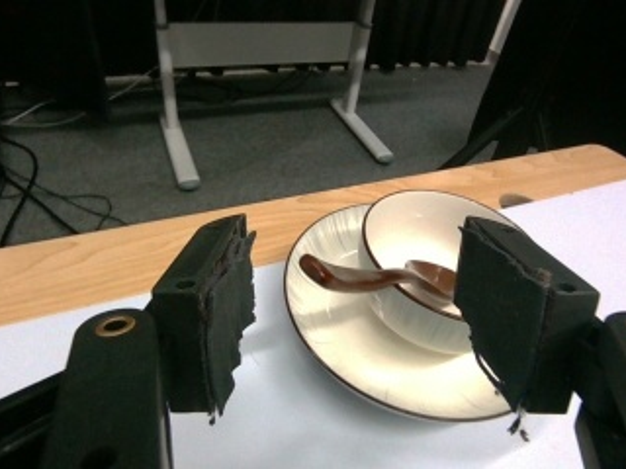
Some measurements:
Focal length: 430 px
### What distance is the cup at (419,221) from the camera at, in feet? Number only.
1.0

### What's the camera's distance to the spot at pixel (447,94), in feet? Number only.
7.3

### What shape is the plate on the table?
Round

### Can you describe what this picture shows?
Two dark gripper fingers are reaching toward a table where cream-coloured dishes with dark rims and a brown spoon are set out.

### Does the spot at pixel (245,63) sit beyond the 2.6 ft mark from the camera? True or false?
true

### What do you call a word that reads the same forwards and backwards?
It is called a palindrome.

### What distance is the spoon at (360,282) from the camera at, in feet? Number only.
0.6

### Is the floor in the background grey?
Yes, the floor in the background is grey.

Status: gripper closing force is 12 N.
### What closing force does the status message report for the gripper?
The reported closing force is 12 N.

